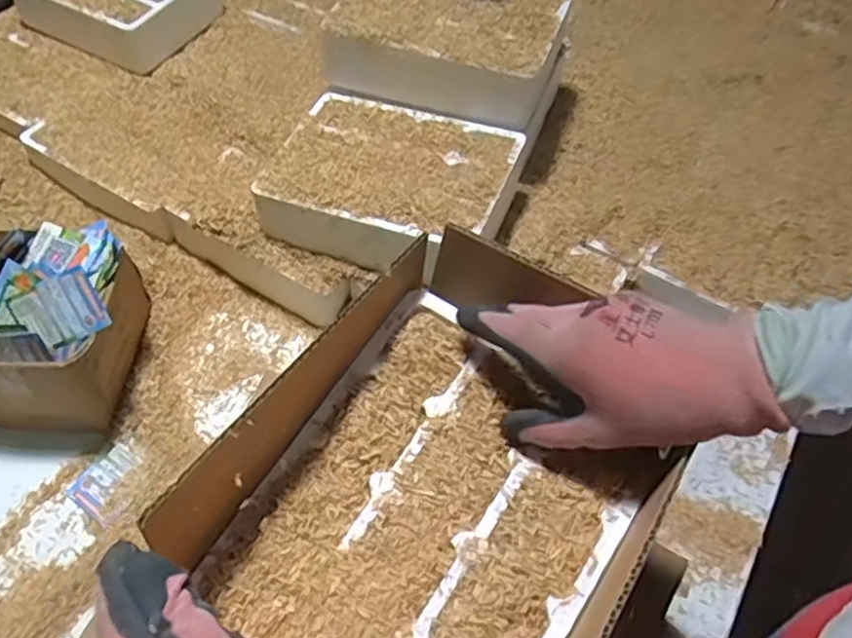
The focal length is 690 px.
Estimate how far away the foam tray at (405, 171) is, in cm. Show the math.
Opposite edges: (267, 164), (490, 214)
Physical size ≈ 24.7 cm
Size in the image = √((490 − 267)² + (214 − 164)²) = 229 px
Depth = focal length × physical size ÷ size in the image = 690 × 24.7 ÷ 229 = 74.4 cm
